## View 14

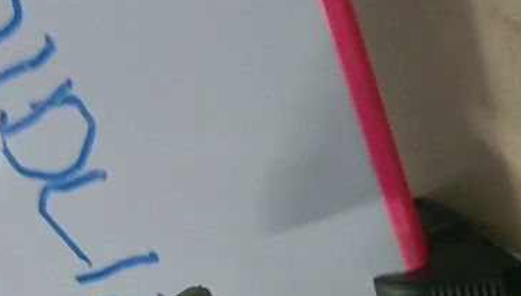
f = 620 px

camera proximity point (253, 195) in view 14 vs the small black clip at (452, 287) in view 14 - the small black clip at (452, 287) in view 14
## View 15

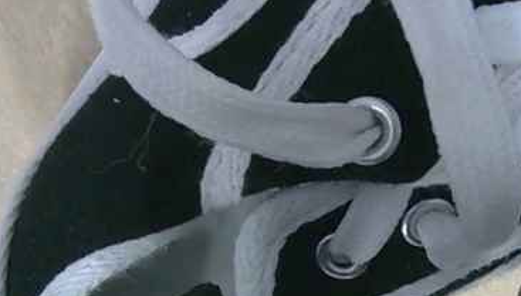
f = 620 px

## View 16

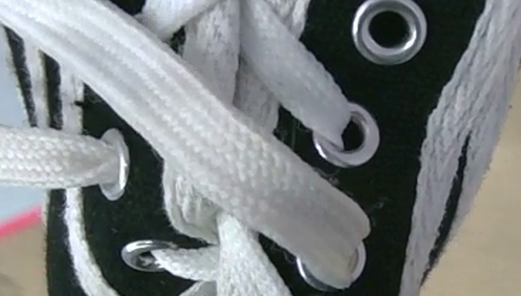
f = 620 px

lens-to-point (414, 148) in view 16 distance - 7.1 centimetres
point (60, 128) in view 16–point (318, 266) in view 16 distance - 4.1 centimetres
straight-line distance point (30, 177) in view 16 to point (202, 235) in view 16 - 2.5 centimetres
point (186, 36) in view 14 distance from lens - 15.5 centimetres
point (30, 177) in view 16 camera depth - 9.2 centimetres
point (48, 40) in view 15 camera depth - 18.0 centimetres
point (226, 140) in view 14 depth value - 15.8 centimetres
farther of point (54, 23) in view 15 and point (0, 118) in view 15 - point (0, 118) in view 15
